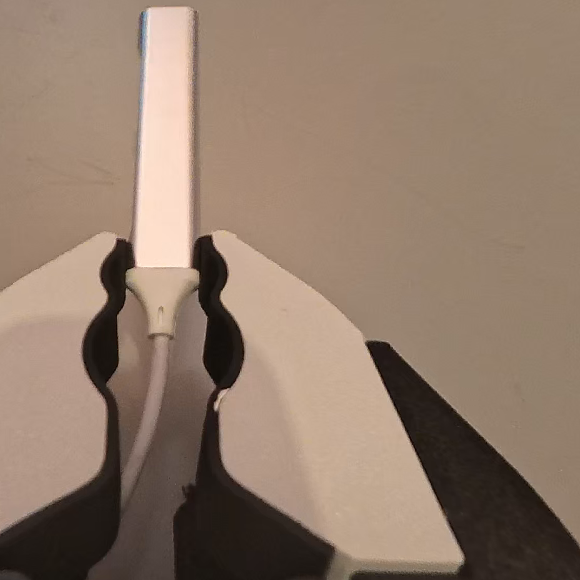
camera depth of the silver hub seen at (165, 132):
14 cm
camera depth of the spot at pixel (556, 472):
20 cm
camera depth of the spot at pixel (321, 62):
26 cm
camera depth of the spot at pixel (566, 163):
25 cm
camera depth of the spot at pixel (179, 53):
15 cm
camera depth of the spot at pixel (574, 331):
22 cm
